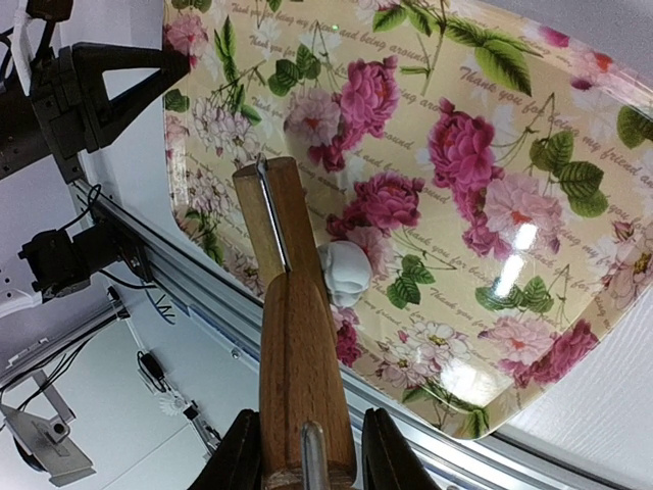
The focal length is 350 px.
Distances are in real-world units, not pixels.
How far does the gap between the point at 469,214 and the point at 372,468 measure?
4.22 inches

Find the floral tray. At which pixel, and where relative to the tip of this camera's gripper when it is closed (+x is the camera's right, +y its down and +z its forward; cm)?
[510, 113], offset (6.8, -10.0, 1.7)

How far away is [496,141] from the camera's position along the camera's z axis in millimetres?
119

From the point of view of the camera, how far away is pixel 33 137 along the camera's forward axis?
155 mm

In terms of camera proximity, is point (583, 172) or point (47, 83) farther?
point (47, 83)

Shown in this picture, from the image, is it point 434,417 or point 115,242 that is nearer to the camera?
point 434,417

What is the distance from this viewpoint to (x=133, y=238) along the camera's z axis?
0.41 meters

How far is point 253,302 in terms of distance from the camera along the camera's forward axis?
297 millimetres

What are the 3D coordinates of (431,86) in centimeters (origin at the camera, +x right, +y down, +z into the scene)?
(4.4, -6.3, 12.5)

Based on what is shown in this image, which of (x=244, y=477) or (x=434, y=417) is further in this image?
(x=434, y=417)

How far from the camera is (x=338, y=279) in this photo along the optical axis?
0.569 feet

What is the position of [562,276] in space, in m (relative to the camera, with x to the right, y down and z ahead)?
(0.102, 0.013, 0.123)

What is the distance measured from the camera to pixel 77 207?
55.9 centimetres

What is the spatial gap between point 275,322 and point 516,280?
0.10 meters

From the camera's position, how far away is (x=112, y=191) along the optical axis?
44.5 centimetres

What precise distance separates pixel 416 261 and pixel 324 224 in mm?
56

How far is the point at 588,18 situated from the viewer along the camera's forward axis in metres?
0.08

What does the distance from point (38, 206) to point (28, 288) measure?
0.826ft
